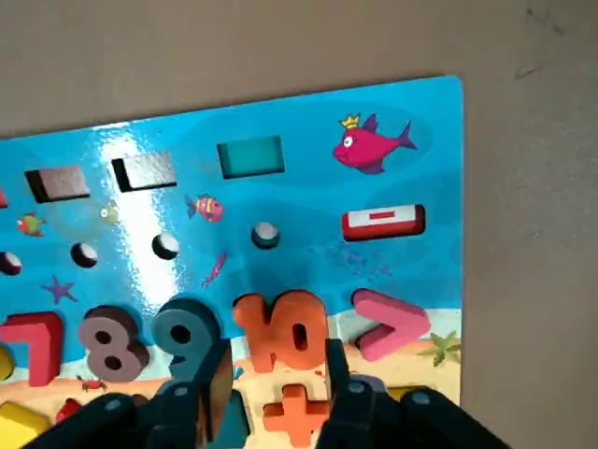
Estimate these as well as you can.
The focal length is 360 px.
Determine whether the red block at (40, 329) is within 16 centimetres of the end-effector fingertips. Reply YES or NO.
YES
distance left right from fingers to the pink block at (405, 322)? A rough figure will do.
6 centimetres right, approximately.
